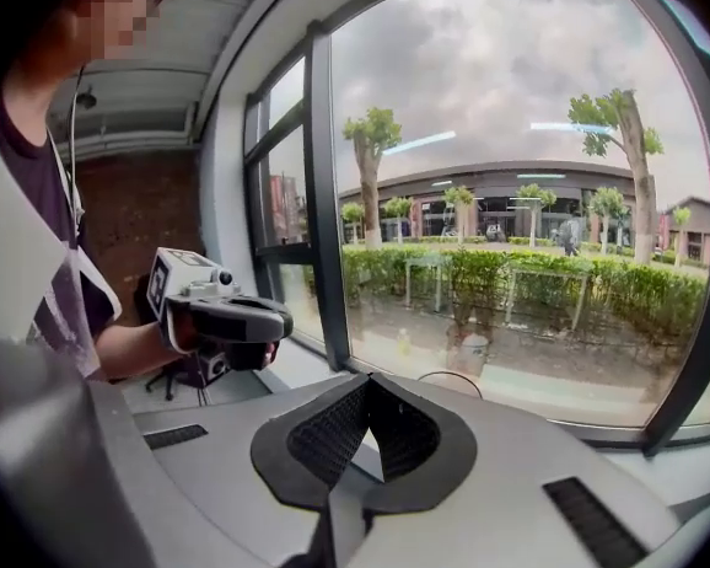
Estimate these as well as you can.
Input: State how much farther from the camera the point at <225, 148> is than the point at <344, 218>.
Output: It's 14 cm deeper.
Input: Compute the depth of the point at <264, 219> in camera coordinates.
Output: The point at <264, 219> sits about 118 cm away.
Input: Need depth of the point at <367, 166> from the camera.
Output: Maybe 71 cm.
